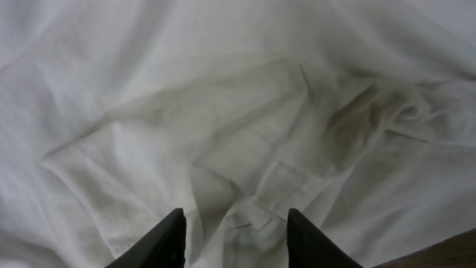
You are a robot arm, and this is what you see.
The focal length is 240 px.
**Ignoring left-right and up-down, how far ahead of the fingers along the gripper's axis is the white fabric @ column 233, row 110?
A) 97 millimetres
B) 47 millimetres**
B

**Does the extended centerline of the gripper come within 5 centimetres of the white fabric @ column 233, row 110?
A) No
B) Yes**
B

